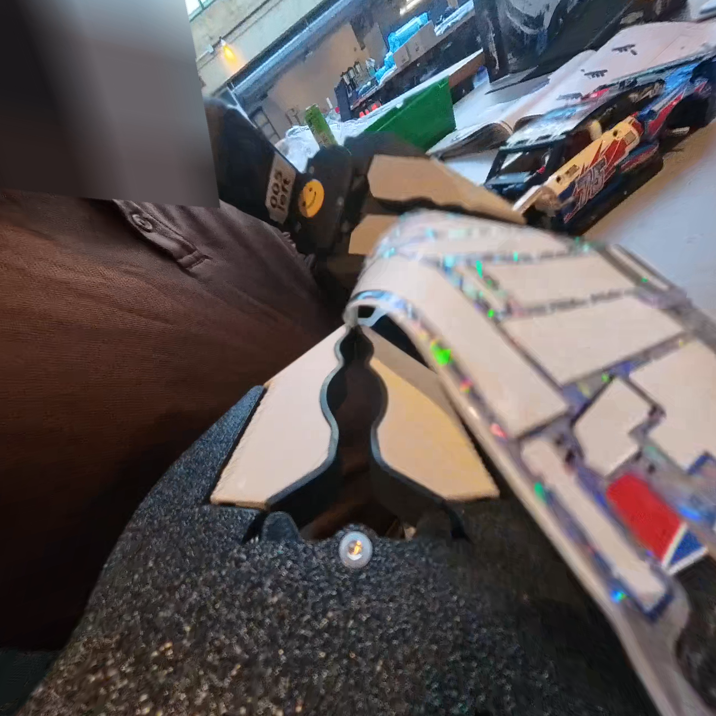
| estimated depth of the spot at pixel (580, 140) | 0.262 metres |
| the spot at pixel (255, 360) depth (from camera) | 0.238 metres |
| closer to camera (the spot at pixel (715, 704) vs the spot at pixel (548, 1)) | the spot at pixel (715, 704) |
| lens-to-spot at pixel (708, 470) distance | 0.070 metres |
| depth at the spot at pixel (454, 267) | 0.105 metres |
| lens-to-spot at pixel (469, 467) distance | 0.071 metres |
